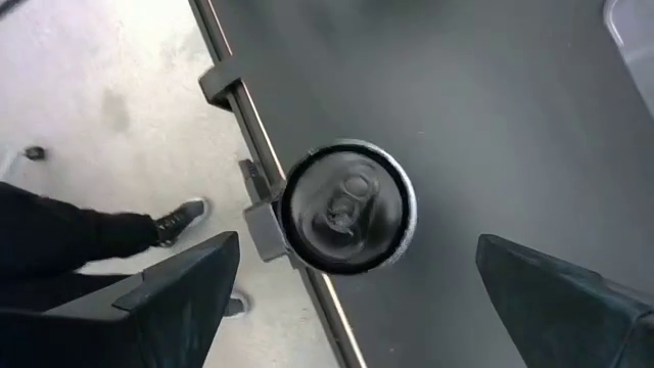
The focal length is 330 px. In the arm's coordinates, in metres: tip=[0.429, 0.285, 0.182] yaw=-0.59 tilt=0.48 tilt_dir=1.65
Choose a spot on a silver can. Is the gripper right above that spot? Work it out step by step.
Silver can: at (347, 208)
Where the gripper would land: (371, 234)
Gap right in the picture ≈ -0.009 m
Gap up in the picture ≈ 0.011 m
Picture right, in the arm's axes = (cos(yaw), sin(yaw)) = (cos(-0.59), sin(-0.59)) = (0.831, -0.556)
Picture up, in the arm's axes = (-sin(yaw), cos(yaw)) = (0.556, 0.831)
Move = gap right * picture right + gap up * picture up = -0.009 * (0.831, -0.556) + 0.011 * (0.556, 0.831) = (-0.001, 0.014) m
New position = tip + move = (0.429, 0.285) + (-0.001, 0.014) = (0.428, 0.299) m
Length of the move = sqrt((-0.001)^2 + 0.014^2) = 0.014 m
Lined up (within 0.02 m)? 0.014 < 0.02, so yes
